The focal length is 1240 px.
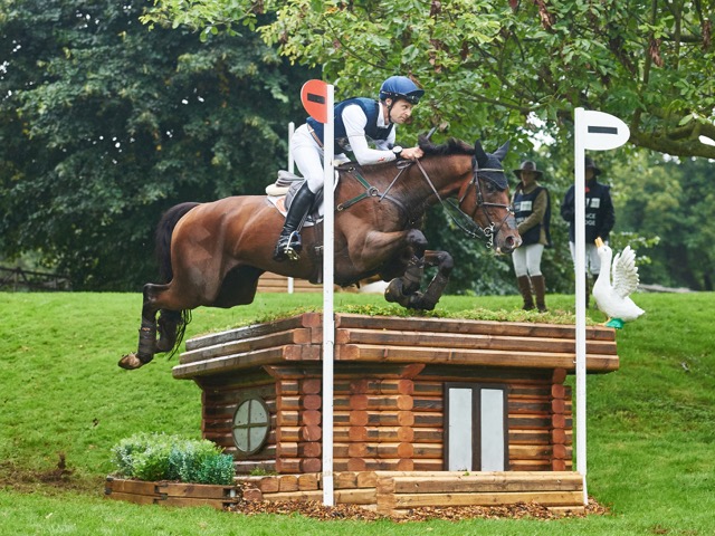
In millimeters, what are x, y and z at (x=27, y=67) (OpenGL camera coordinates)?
(-7689, 4671, -28844)

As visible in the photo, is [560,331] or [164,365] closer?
[560,331]

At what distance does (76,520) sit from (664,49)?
1043cm

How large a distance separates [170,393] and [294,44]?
5.20 m

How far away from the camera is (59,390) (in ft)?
58.1

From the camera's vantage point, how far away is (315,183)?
11430mm

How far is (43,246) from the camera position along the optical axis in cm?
2981

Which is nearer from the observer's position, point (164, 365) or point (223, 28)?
point (164, 365)

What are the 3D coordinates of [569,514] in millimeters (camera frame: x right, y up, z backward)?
(1970, -2292, -11523)

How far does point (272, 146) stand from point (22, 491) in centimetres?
1567

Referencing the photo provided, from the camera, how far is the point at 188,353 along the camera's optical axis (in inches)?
529

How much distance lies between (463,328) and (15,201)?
19.3m

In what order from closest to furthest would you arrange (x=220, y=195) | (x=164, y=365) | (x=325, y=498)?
(x=325, y=498)
(x=164, y=365)
(x=220, y=195)

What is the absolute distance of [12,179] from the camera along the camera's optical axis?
2981 cm

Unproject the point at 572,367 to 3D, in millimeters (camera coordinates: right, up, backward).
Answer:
(2110, -981, -12148)

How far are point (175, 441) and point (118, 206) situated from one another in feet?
49.9

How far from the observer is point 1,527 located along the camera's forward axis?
31.9 ft

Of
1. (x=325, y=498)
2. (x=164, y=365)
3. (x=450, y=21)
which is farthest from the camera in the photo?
(x=164, y=365)

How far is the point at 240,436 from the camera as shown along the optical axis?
12.5 metres

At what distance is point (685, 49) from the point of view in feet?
56.3

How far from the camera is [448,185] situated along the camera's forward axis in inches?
446

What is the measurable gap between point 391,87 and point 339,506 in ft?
12.4

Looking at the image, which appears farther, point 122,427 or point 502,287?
point 502,287
